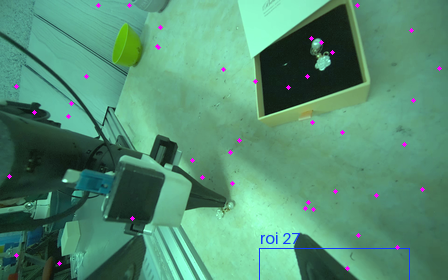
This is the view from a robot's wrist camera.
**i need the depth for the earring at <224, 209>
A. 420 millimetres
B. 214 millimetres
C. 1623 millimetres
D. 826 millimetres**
B. 214 millimetres

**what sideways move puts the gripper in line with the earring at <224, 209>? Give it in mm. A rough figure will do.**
3 millimetres to the right

